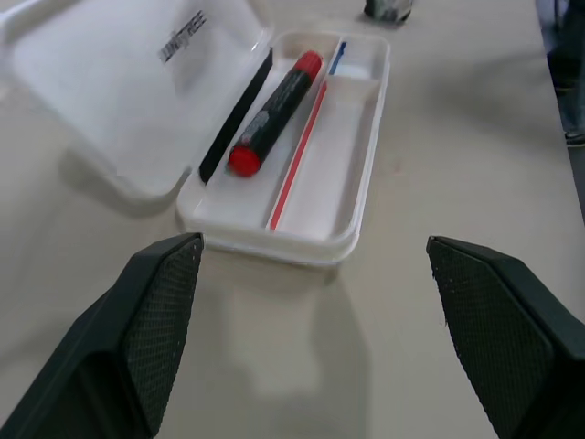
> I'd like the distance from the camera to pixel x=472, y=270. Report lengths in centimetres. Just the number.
8.0
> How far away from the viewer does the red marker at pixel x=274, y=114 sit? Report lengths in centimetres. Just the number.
22.4
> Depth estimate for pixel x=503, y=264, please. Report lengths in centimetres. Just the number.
7.4
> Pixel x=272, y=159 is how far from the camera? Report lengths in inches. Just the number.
8.9
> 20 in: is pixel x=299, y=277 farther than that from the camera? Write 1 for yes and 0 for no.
0
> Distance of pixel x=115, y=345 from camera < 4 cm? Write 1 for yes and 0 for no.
0
